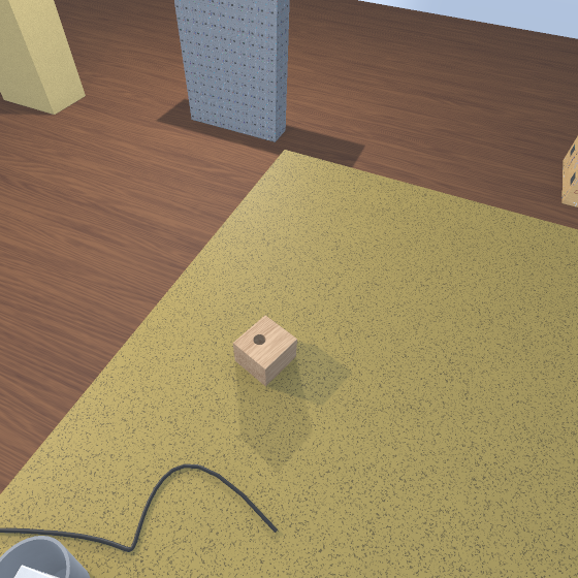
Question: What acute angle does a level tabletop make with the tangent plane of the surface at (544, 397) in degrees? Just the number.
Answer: 0

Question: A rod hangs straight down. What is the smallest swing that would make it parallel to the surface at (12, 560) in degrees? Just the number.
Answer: 7

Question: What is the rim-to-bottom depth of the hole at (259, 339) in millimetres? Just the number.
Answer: 22

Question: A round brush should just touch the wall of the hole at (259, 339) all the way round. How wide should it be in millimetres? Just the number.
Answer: 18

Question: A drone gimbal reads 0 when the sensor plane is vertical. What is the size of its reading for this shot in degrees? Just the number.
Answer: 50

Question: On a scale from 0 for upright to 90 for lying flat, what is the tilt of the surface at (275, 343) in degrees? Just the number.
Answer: 90

